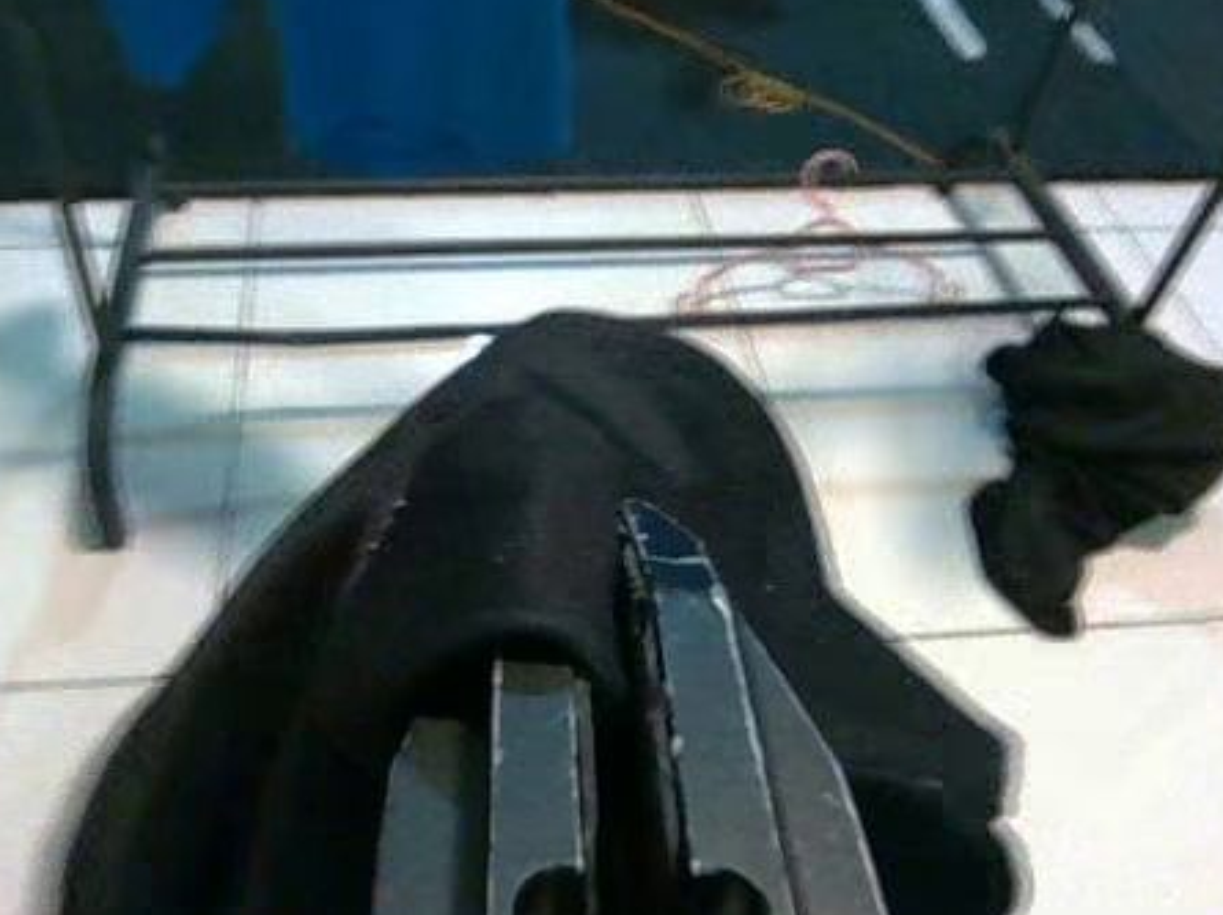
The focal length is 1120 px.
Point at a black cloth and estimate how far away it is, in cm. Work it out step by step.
Position in the image: (1122, 424)
Edges: (979, 550), (1171, 346)
Apparent span = sqrt((1171 - 979)^2 + (550 - 346)^2) = 280 px
True span ≈ 25.5 cm
Depth = focal length * true span / apparent span = 1120 * 25.5 / 280 = 102.0 cm
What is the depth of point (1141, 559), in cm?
101.1
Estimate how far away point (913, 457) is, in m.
1.088
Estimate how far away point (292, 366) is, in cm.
113.1
